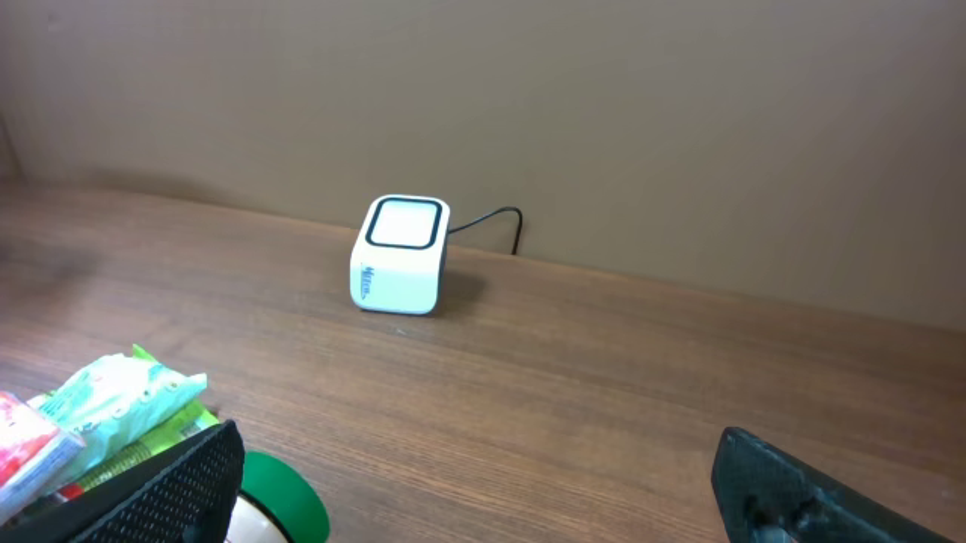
The lateral offset of the green lid from the gripper fingertips is 0.10 metres left.
Distance from the claw tips to the white scanner is estimated at 0.40 metres.
Along the tool axis, the green lid sits beyond the tool tip by 0.09 metres.
